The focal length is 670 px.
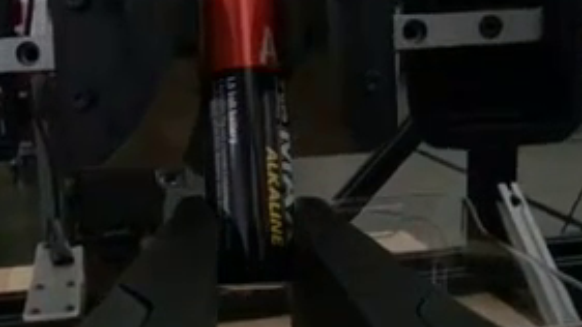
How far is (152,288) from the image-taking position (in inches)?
2.86

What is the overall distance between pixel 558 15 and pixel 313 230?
0.387 ft

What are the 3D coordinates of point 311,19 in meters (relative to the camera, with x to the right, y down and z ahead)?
(0.003, -0.026, 0.122)

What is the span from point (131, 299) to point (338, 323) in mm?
24

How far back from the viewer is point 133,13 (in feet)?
0.38

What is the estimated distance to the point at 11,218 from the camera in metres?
3.13

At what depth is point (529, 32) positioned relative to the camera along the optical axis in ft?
0.60

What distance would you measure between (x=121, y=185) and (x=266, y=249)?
0.46 metres

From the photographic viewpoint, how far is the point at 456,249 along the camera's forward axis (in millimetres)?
712

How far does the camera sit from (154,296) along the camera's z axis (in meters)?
0.07

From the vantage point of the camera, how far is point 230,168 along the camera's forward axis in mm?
109

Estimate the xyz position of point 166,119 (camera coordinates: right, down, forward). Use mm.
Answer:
(-22, -8, 116)

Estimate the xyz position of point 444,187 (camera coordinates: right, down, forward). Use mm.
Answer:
(146, 22, 688)

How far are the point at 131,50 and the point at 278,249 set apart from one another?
0.141 feet

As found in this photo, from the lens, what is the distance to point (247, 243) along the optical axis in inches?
4.20

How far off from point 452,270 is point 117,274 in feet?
1.08

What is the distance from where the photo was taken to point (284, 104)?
115 millimetres
